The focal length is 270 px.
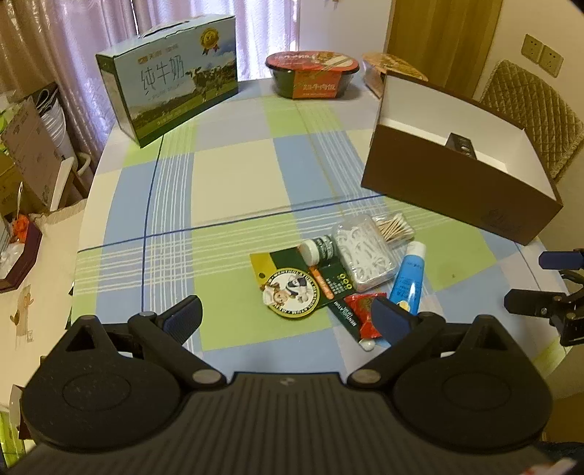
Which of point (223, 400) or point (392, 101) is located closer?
point (223, 400)

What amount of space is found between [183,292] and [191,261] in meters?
0.044

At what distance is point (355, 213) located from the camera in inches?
15.33

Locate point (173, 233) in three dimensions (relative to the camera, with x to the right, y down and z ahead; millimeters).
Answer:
(-162, 0, 361)

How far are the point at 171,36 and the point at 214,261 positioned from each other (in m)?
0.401

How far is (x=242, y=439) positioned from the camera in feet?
0.134

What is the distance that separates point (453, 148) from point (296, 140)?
0.282 meters

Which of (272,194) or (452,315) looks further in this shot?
(272,194)

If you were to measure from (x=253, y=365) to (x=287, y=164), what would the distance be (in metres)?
0.314

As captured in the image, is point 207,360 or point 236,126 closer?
point 207,360

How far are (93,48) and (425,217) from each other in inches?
61.31

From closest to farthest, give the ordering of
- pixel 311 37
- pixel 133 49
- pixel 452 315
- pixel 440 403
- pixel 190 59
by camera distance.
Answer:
pixel 440 403, pixel 452 315, pixel 133 49, pixel 190 59, pixel 311 37

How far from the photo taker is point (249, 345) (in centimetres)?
27.8

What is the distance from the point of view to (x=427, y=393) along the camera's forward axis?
50 mm

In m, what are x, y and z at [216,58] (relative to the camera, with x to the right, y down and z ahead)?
(-0.150, -0.364, 0.470)

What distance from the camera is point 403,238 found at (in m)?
0.353

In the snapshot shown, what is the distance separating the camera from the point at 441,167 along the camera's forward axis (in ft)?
1.068

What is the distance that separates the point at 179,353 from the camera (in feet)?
0.227

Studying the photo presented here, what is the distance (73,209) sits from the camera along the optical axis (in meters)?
0.731

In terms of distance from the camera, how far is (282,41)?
1.200 meters

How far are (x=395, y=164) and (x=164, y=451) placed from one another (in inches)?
15.42

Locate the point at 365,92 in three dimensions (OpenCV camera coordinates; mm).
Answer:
(199, -362, 614)

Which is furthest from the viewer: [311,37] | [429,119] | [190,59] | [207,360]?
[311,37]
